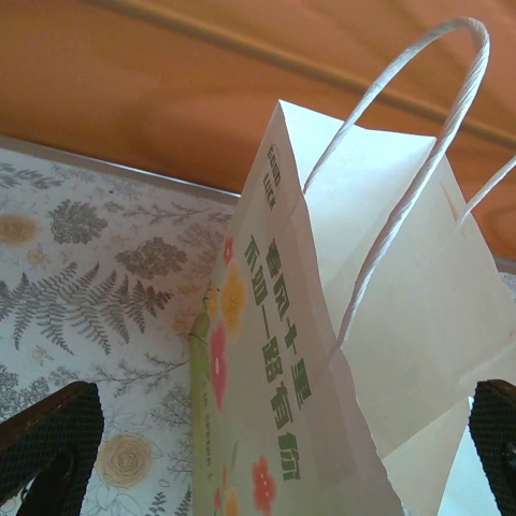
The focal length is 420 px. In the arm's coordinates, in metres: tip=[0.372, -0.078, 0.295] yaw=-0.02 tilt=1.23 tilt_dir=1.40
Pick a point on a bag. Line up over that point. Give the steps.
Bag: pixel (289, 386)
Going straight down, the gripper lands: below the picture
Gap right in the picture ≈ 0.033 m
Gap up in the picture ≈ 0.043 m
Picture right, in the arm's axes = (cos(yaw), sin(yaw)) = (cos(-0.02), sin(-0.02)) = (1.000, -0.020)
Picture up, in the arm's axes = (-sin(yaw), cos(yaw)) = (0.020, 1.000)
Move = gap right · picture right + gap up · picture up = 0.033 · (1.000, -0.020) + 0.043 · (0.020, 1.000) = (0.034, 0.042) m
Goal = tip + move = (0.372, -0.078) + (0.034, 0.042) = (0.406, -0.036) m
Length of the move = √(0.034² + 0.042²) = 0.054 m
Lined up to begin with (within 0.02 m)? 0.054 ≥ 0.02, so no
